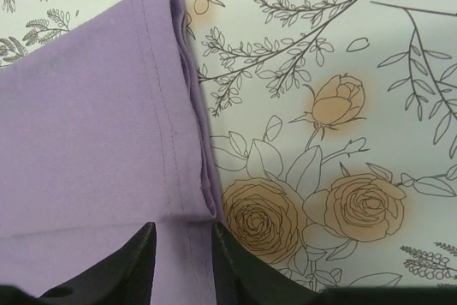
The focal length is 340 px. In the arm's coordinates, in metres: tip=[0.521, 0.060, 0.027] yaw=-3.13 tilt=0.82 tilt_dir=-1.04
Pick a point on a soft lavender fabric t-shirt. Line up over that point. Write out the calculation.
Soft lavender fabric t-shirt: at (44, 164)
Where the gripper would land: (190, 225)
Offset right in the picture ≈ -0.096 m
Offset up in the picture ≈ 0.023 m
Picture right, in the arm's axes = (cos(yaw), sin(yaw)) = (cos(-3.13), sin(-3.13)) = (-1.000, -0.012)
Picture up, in the arm's axes = (-sin(yaw), cos(yaw)) = (0.012, -1.000)
Move = offset right × picture right + offset up × picture up = -0.096 × (-1.000, -0.012) + 0.023 × (0.012, -1.000) = (0.096, -0.022) m
Goal = tip + move = (0.521, 0.060) + (0.096, -0.022) = (0.617, 0.038) m
Distance to move = √(0.096² + (-0.022)²) = 0.098 m
Lined up before the move (within 0.02 m)? 0.098 ≥ 0.02, so no
